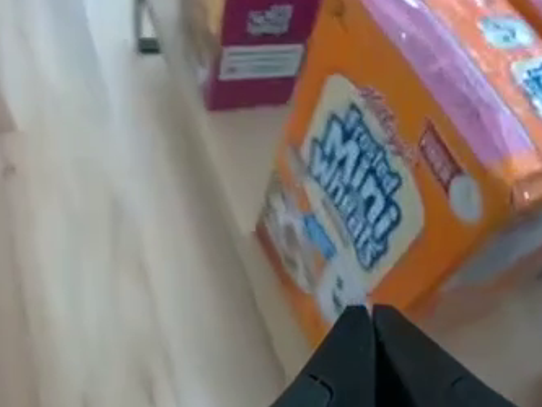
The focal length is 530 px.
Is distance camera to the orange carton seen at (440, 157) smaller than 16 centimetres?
Yes.
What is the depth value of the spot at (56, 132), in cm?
Around 28.6 centimetres.
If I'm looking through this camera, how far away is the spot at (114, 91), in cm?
Around 31.0 centimetres.
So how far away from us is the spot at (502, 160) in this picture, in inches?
It's about 4.1 inches away.
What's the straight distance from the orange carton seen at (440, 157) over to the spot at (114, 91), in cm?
I'd say 23.7 centimetres.
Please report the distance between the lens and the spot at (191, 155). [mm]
About 294 millimetres.
